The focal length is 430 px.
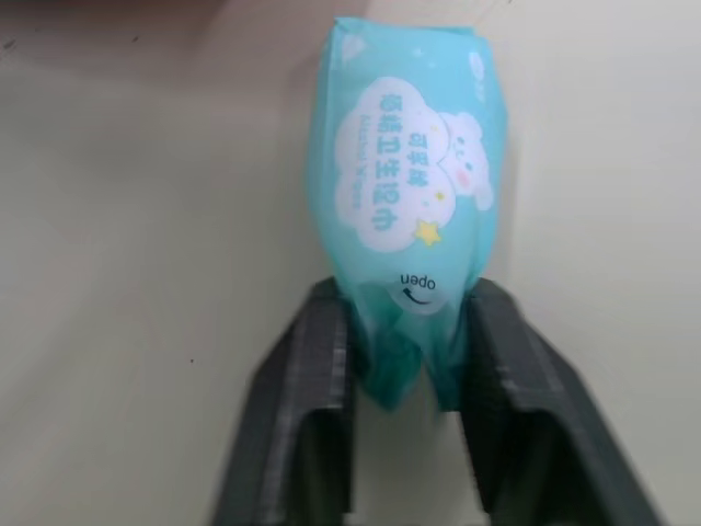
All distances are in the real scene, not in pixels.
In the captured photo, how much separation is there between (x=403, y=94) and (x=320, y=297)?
4.7 centimetres

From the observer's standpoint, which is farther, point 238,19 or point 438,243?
point 238,19

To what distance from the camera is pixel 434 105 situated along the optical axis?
0.091m

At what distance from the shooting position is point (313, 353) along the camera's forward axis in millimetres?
67

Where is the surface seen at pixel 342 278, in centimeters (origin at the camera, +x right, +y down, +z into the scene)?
(-0.2, 0.3, 8.0)

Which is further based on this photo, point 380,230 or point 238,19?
point 238,19

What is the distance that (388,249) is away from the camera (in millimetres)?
77

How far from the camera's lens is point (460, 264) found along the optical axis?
79 millimetres

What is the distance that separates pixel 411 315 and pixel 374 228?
0.056 ft

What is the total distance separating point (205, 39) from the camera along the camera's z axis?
0.140 meters

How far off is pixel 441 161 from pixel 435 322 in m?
0.033

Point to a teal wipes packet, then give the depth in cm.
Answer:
(405, 198), 8.1 cm

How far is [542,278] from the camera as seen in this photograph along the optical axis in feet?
0.347

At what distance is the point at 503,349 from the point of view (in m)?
0.066

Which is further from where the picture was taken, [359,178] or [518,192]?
[518,192]

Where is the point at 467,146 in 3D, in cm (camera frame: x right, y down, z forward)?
(2.5, -2.5, 9.0)

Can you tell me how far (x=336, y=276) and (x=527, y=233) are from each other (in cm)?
5.8

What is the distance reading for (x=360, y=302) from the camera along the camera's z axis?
0.078 metres
